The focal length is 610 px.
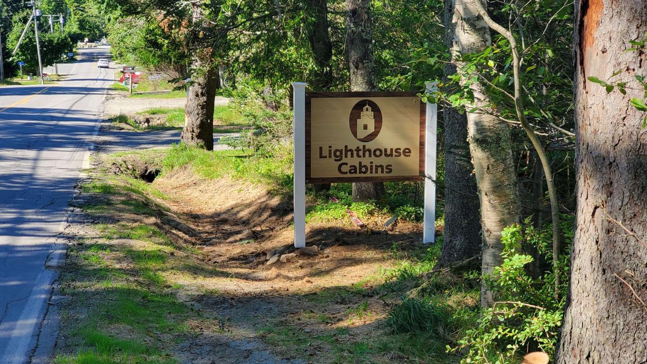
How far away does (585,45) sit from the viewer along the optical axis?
3.08 metres

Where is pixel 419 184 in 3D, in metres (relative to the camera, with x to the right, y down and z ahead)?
(1.76, 0.04, 11.10)

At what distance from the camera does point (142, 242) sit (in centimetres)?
798

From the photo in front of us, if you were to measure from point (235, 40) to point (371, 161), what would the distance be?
4.24 meters

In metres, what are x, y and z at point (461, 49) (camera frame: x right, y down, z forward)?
(1.13, -1.08, 4.93)

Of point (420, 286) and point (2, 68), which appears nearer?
point (420, 286)

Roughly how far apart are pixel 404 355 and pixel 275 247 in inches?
186

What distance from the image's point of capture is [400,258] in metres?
7.84

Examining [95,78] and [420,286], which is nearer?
[420,286]

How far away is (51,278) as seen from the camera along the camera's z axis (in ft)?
20.4

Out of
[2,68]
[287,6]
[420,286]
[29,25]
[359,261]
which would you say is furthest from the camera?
[29,25]

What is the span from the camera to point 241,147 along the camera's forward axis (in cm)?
1612

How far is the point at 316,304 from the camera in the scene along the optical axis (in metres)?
6.55

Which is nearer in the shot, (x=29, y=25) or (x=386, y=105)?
(x=386, y=105)

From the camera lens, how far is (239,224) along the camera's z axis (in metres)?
11.4

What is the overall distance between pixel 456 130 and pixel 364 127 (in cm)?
227

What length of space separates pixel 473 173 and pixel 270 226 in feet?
18.3

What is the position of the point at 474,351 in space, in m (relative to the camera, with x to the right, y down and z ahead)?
(1.10, 1.25, 4.45)

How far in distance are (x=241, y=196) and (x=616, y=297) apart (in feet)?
34.0

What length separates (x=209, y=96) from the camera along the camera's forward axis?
15.8 m

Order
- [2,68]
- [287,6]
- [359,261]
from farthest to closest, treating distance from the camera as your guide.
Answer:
1. [2,68]
2. [287,6]
3. [359,261]

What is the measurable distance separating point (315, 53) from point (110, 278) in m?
6.19

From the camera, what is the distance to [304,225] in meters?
8.54
